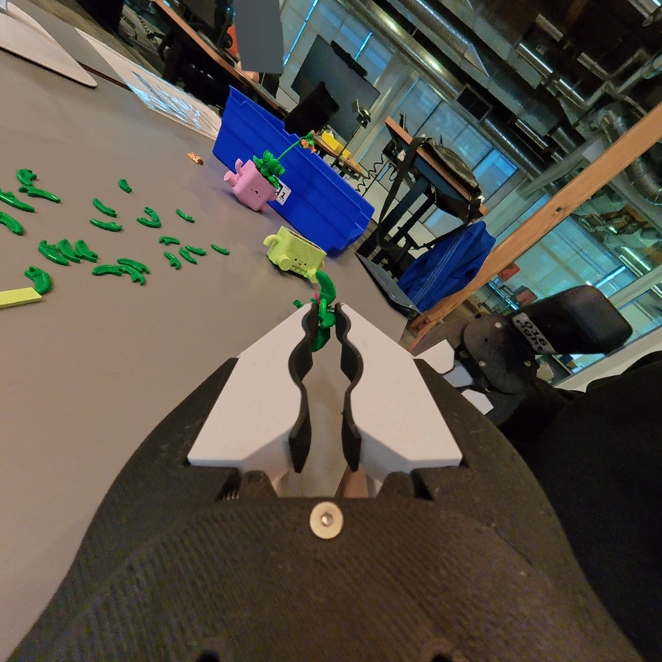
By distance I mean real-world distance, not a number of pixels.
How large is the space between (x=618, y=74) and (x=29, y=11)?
4.536 m

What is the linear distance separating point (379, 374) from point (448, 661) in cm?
6.0

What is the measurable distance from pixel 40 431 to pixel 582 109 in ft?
16.362

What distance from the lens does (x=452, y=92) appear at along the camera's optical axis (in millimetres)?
4885

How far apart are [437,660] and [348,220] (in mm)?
488

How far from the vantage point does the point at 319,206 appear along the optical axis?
0.473 meters

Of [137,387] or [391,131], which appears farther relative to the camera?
[391,131]

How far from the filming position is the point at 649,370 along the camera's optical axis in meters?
0.269

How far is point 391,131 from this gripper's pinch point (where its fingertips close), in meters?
1.836

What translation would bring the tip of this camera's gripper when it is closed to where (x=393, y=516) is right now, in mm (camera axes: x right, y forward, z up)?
(11, -102, -48)

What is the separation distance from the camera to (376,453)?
6.8 centimetres

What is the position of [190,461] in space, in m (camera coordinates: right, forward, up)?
(-0.032, 0.064, -0.030)

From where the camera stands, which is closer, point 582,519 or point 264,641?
point 264,641

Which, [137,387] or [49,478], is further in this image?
[137,387]

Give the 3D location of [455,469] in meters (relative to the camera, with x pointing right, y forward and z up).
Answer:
(0.028, 0.063, -0.031)

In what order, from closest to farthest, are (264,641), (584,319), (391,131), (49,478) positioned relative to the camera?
(264,641)
(49,478)
(584,319)
(391,131)

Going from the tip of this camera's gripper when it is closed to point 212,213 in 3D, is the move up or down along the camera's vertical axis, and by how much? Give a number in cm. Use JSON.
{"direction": "up", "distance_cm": 12.9}

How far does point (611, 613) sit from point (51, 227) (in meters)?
0.405

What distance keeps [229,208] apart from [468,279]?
2.293m

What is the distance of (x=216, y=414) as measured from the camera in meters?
0.075

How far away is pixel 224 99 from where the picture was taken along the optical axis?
2.128 metres

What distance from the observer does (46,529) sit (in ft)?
0.320

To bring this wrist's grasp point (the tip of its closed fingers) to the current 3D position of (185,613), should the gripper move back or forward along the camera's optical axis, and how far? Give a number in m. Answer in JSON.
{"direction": "back", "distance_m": 0.113}

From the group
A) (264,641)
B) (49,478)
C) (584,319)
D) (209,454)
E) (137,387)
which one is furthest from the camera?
(584,319)

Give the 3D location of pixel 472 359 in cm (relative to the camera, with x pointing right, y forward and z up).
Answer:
(12.4, 24.3, -2.5)

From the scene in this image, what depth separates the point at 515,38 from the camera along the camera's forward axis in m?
3.294

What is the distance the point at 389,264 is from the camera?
7.434ft
